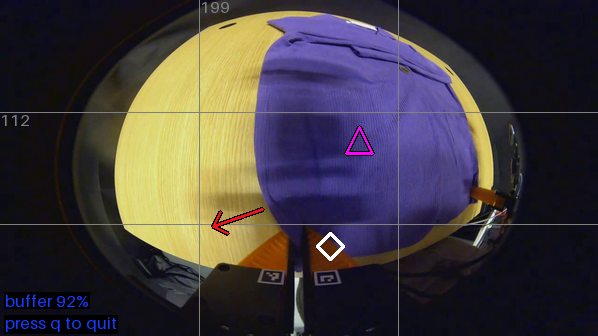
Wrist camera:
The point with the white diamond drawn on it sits 10.5 cm from the camera.
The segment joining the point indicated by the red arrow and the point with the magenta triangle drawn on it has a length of 21.1 cm.
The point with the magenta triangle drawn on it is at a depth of 15.0 cm.
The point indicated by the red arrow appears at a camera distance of 15.6 cm.
